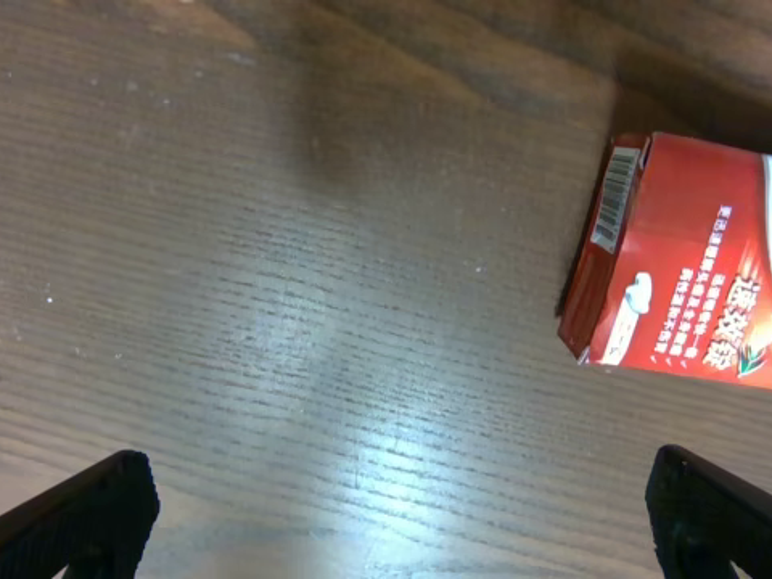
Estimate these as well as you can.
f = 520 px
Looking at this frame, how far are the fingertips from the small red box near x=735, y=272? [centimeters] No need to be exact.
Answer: 12
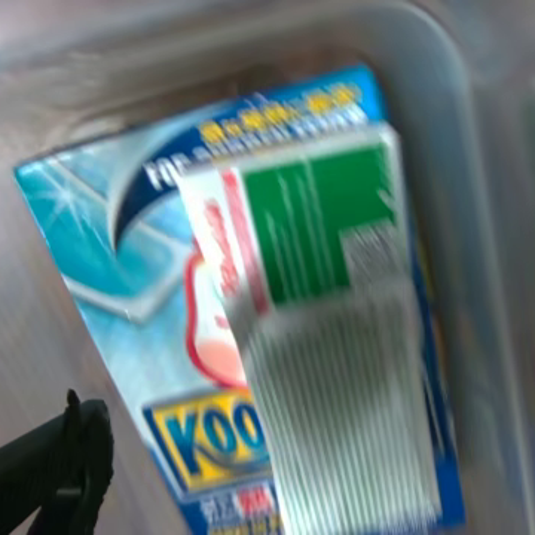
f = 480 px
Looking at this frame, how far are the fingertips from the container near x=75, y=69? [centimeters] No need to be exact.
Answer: 14
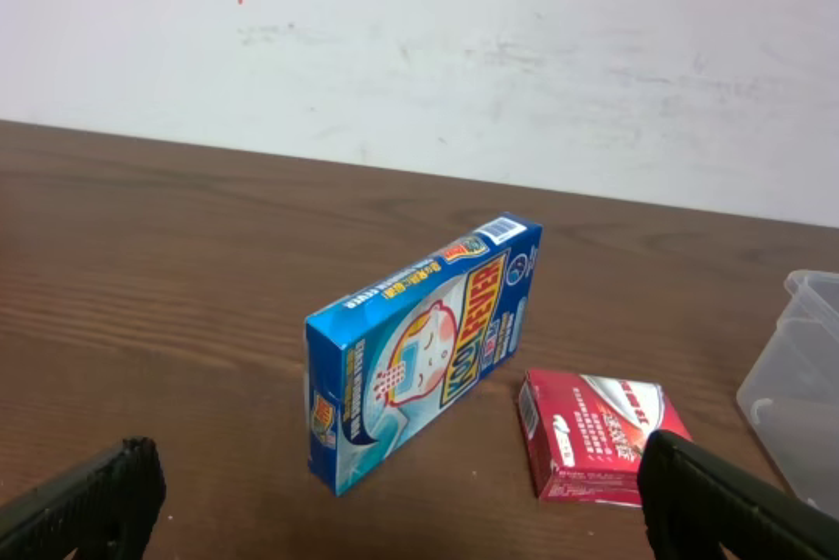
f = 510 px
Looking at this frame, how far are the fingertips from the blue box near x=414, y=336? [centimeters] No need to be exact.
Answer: 16
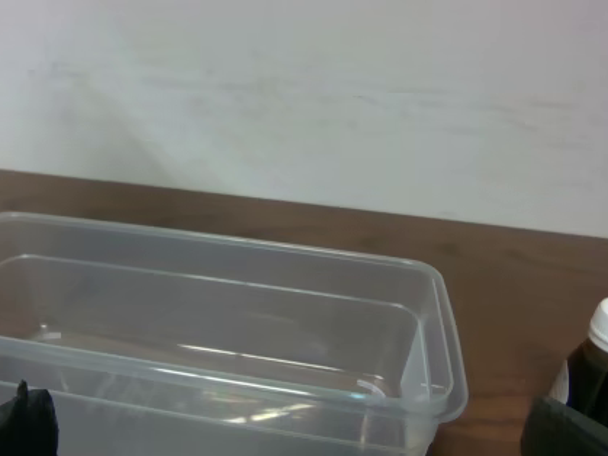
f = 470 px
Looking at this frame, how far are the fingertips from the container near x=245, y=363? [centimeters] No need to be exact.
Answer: 27
